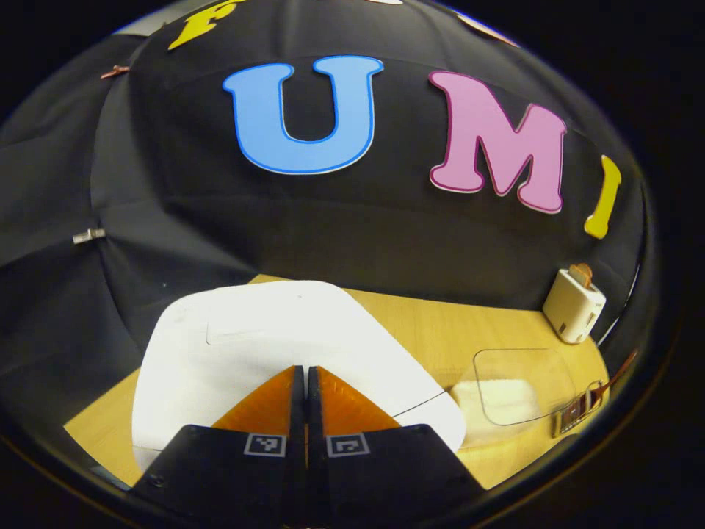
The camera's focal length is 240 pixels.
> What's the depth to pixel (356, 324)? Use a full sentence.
From the lens, pixel (356, 324) is about 23.5 cm away.
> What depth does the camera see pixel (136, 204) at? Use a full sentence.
The distance from the camera to pixel (136, 204) comes out to 43.6 cm.
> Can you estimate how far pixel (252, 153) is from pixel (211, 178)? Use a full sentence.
The segment joining pixel (211, 178) and pixel (252, 153) has a length of 14.4 cm.
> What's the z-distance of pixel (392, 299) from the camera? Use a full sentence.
The distance between the lens and pixel (392, 299) is 62.0 cm.
